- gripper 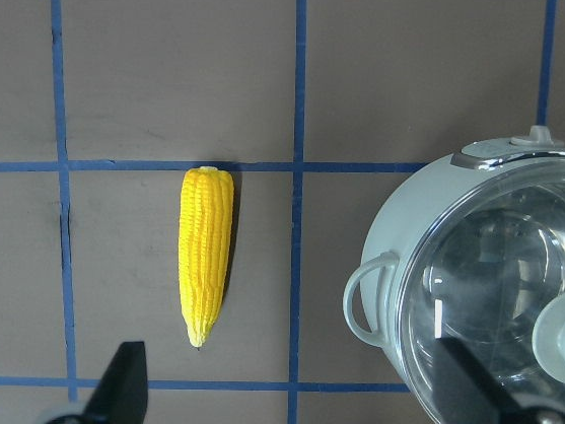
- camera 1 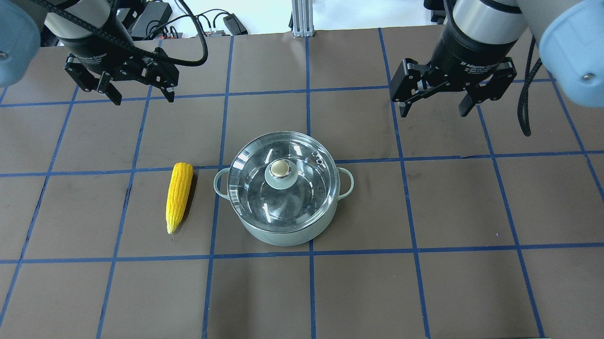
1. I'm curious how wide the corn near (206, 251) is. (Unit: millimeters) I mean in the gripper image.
About 53 mm
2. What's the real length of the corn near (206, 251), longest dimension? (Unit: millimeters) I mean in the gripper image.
About 185 mm
